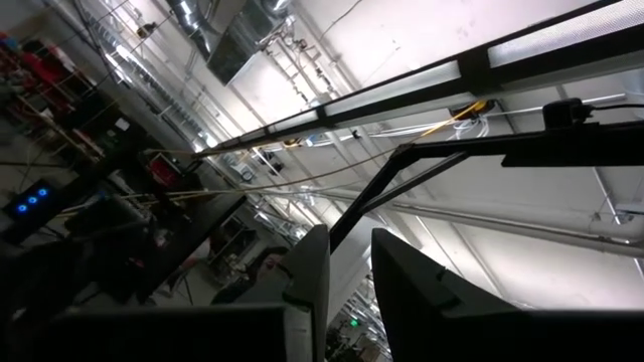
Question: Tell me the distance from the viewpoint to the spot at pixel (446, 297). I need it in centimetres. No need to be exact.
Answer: about 6 cm

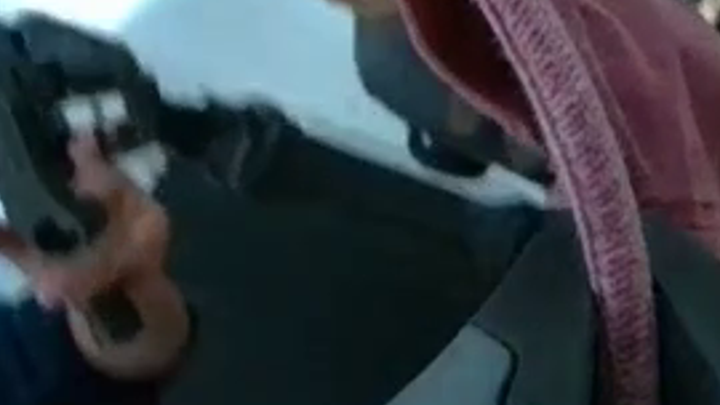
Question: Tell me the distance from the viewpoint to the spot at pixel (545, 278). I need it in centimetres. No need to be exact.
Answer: about 8 cm

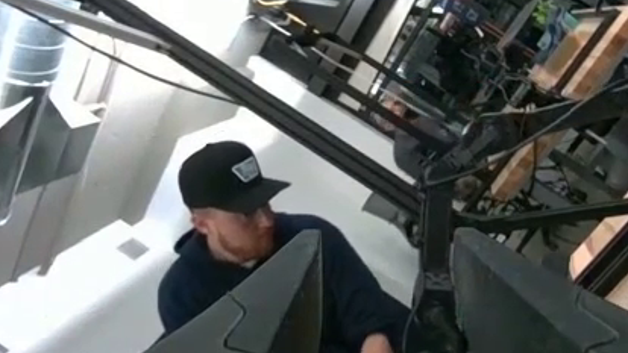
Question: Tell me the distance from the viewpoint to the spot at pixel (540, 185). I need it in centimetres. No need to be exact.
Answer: about 176 cm

